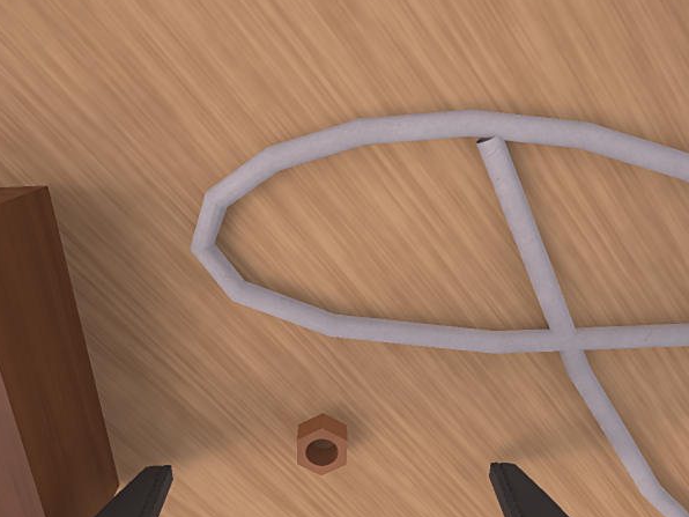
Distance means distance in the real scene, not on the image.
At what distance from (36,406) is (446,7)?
0.12 meters

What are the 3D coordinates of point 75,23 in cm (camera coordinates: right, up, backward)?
(-5.4, 4.7, -10.8)

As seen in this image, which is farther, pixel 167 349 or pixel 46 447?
pixel 167 349

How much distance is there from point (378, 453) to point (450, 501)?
0.088ft

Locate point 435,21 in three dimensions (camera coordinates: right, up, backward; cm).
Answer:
(1.8, 4.8, -10.8)

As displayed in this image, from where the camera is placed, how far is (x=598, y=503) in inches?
5.87

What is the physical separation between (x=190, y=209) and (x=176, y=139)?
0.051 feet

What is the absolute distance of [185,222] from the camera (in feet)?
0.40

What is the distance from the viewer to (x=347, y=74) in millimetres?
111

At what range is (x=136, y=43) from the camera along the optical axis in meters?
0.11

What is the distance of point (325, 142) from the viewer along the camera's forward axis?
0.11 m

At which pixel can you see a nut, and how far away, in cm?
(321,456), 13.8 cm

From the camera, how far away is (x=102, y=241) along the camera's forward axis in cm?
12.2

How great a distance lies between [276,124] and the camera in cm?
11.4

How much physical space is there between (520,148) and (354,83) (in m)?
0.04

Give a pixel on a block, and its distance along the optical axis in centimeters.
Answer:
[7, 393], 9.9 centimeters

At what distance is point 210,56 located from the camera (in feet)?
0.36
